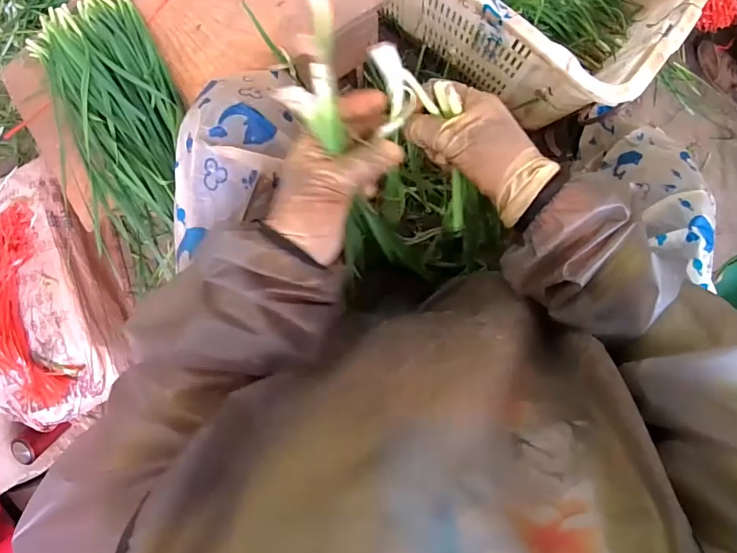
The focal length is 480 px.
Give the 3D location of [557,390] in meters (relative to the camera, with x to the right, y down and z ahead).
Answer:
(0.127, 0.072, 0.297)

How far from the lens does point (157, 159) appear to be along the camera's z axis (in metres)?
0.556

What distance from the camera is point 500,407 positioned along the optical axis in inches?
10.04

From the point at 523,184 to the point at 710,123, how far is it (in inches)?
37.84

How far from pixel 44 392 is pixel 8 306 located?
0.579ft

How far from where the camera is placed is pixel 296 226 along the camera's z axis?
0.335 m

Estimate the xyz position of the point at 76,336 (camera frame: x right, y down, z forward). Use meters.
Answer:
(-0.505, 0.092, 0.720)

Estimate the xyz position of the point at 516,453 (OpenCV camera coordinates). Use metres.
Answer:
(0.081, 0.093, 0.237)

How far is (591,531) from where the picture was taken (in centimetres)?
18.3

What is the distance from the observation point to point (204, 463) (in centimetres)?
24.0

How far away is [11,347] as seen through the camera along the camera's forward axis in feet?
2.266

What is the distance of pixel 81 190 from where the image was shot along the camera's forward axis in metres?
0.575

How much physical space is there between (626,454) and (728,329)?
0.564ft

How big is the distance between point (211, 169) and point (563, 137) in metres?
0.674

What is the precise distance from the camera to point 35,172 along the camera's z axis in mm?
724

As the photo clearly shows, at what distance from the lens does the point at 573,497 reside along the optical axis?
8.08 inches
